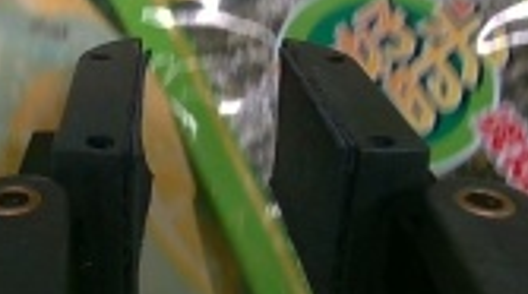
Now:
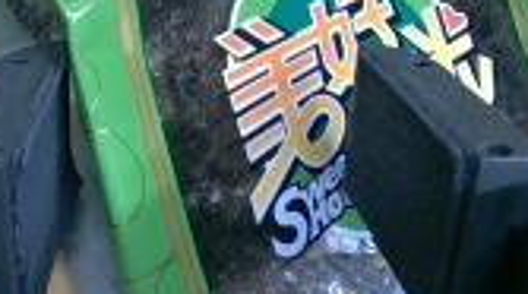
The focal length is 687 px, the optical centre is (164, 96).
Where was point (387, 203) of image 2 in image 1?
on the gripper
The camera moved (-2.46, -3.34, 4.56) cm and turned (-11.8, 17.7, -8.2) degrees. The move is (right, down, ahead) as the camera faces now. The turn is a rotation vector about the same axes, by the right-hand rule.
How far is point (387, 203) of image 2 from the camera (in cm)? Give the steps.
In image 1: it moves with the camera, so can't triangulate
Estimated depth ≈ 8.6 cm
